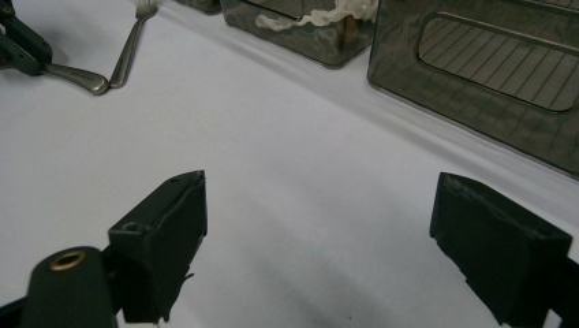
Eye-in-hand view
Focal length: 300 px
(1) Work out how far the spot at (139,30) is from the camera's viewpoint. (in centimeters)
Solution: Maybe 31.6 cm.
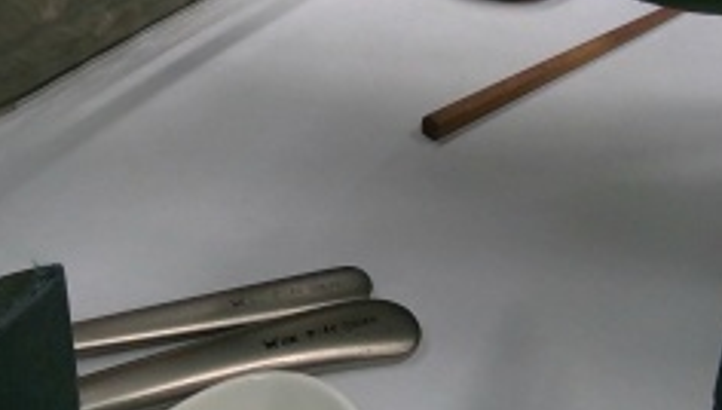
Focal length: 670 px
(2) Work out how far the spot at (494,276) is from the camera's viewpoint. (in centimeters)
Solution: Maybe 19.2 cm.
